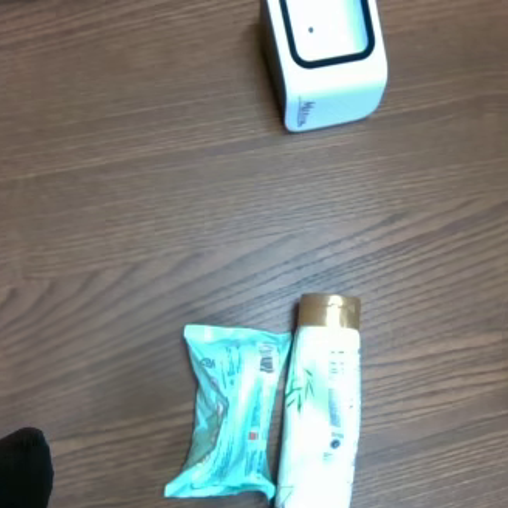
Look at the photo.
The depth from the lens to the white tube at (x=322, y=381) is 14.5 inches.
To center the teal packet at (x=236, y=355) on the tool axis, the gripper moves 2.1 inches to the left and 5.7 inches down.
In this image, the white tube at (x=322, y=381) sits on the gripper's right.
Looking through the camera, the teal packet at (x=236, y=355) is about 15.0 inches away.
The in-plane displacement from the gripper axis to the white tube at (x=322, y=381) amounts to 0.5 inches to the right and 6.2 inches down.
